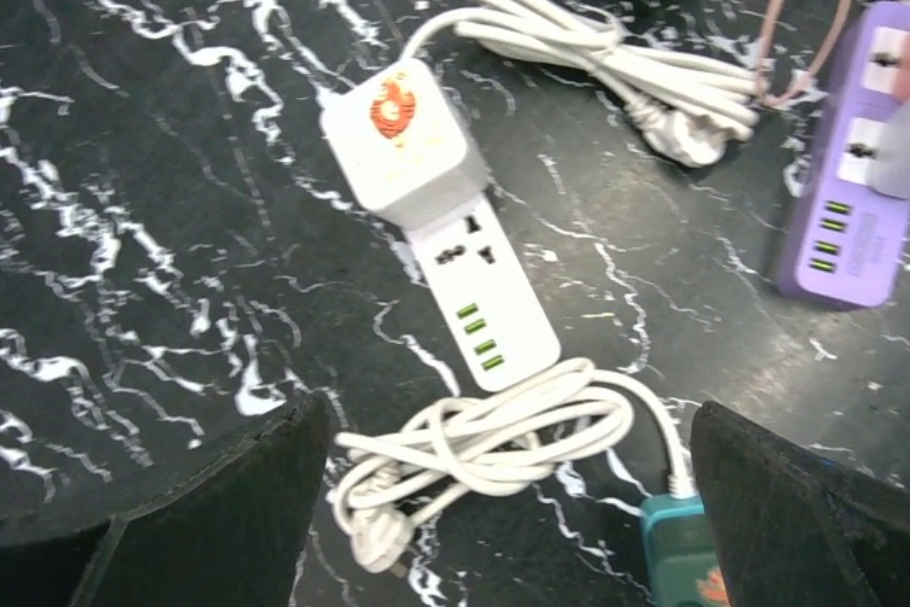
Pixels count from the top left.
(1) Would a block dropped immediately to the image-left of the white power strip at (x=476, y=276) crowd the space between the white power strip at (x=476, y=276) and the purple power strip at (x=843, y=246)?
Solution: no
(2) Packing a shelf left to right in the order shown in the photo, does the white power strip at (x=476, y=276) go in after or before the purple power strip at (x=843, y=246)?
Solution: before
